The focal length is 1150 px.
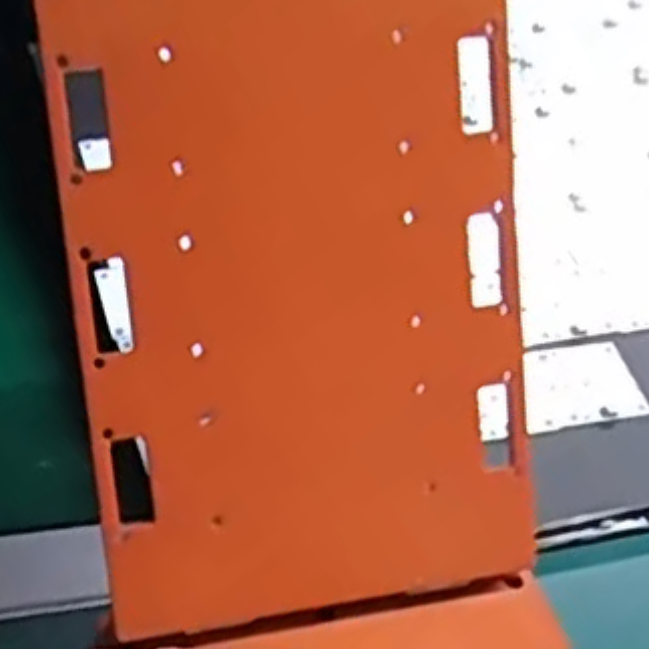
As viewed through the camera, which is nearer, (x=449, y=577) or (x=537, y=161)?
(x=449, y=577)

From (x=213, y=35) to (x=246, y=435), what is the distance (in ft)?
0.436

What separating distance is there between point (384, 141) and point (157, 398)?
0.384 ft

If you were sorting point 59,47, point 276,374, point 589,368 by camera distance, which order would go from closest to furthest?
1. point 59,47
2. point 276,374
3. point 589,368

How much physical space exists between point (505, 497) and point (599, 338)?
16.3 centimetres

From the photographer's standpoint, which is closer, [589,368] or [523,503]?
[523,503]

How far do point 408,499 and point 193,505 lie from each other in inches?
3.20

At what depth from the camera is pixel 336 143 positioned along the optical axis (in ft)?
1.329

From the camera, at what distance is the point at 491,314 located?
426mm

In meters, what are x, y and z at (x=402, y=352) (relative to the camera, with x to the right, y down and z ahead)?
(0.027, 0.011, 0.419)

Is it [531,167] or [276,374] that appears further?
[531,167]

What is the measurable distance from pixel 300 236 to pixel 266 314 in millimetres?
29

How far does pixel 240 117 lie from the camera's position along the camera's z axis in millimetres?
394

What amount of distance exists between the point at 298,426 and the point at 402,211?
0.083 m

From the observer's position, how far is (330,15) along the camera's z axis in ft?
1.313

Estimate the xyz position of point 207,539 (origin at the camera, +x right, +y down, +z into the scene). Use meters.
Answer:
(-0.041, 0.075, 0.398)

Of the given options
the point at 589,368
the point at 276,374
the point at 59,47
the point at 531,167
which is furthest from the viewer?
the point at 531,167

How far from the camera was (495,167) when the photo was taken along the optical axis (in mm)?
425

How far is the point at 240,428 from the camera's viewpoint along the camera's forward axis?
40.1 centimetres

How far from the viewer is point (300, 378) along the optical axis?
41.0 centimetres

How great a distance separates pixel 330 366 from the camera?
1.356 feet

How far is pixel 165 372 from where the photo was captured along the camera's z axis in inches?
15.28

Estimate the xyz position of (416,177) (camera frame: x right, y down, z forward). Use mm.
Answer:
(31, -50, 413)
